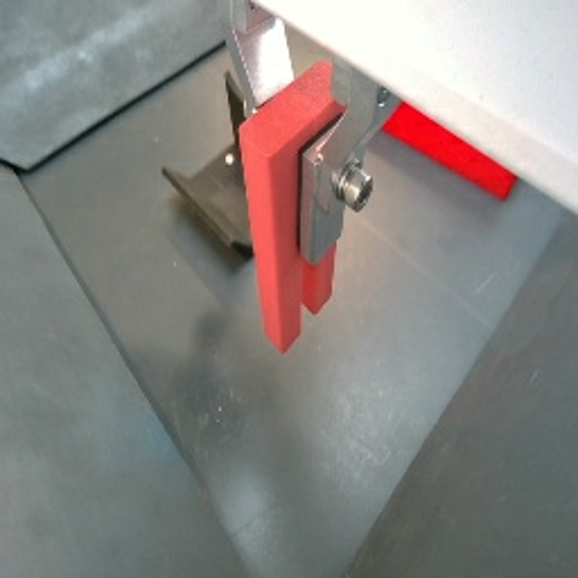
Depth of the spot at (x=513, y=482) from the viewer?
It's about 20.0cm away.
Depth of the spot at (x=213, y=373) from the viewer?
It's about 31.2cm away.
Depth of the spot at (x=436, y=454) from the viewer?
It's about 24.9cm away.
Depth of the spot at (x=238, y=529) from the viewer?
It's about 25.6cm away.
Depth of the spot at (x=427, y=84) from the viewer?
It's about 6.7cm away.
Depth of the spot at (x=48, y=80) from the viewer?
It's about 46.3cm away.
